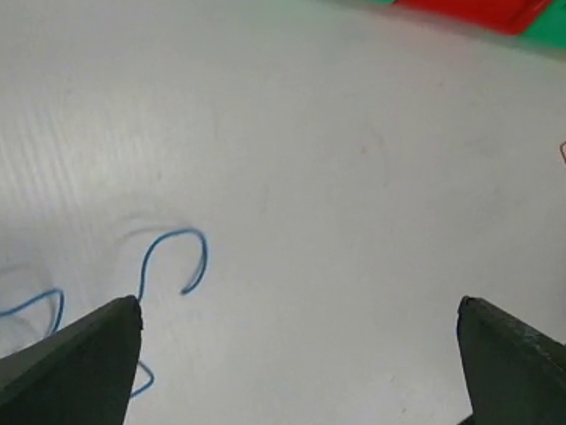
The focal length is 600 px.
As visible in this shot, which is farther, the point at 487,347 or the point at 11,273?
the point at 11,273

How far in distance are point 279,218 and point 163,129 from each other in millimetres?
86

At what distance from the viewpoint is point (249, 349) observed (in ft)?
1.15

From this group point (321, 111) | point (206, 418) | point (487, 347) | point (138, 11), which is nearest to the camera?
point (487, 347)

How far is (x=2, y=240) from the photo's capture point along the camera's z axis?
0.897ft

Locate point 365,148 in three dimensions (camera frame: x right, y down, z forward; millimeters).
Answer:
(53, -41, 388)

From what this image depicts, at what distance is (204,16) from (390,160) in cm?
15.3

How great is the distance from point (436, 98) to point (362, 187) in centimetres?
9.0

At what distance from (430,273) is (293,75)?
17.6 centimetres

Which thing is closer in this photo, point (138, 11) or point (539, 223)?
point (138, 11)

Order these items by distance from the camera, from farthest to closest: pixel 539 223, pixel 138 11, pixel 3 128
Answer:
pixel 539 223
pixel 138 11
pixel 3 128

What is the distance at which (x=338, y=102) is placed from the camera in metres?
0.37

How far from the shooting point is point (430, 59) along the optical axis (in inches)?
16.30

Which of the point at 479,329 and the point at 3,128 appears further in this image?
the point at 3,128

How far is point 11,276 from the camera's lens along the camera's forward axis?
27.6cm

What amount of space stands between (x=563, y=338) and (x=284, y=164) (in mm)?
344

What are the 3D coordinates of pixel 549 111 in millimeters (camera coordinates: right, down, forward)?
(222, -84, 495)

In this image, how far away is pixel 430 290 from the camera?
1.413 feet

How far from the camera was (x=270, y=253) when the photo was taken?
0.35 m

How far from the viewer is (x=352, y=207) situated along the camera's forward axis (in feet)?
1.26

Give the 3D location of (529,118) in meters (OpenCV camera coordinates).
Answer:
(0.199, -0.075, 0.481)

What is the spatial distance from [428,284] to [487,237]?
0.07m

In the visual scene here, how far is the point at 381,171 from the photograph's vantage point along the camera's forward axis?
396mm
